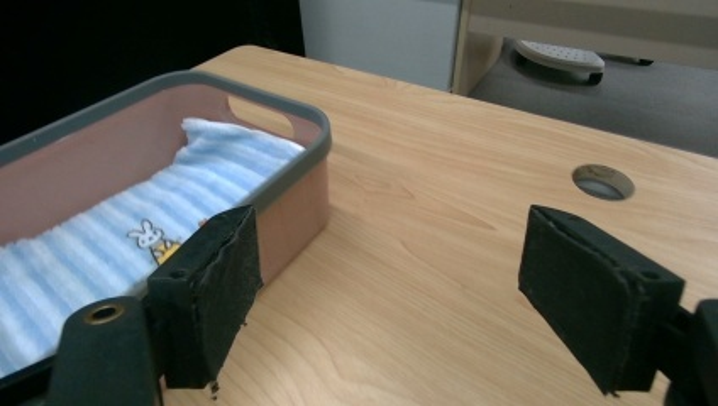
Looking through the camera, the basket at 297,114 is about 10.9 inches away.
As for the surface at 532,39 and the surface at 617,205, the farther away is the surface at 532,39.
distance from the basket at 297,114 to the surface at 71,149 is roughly 7.0 inches
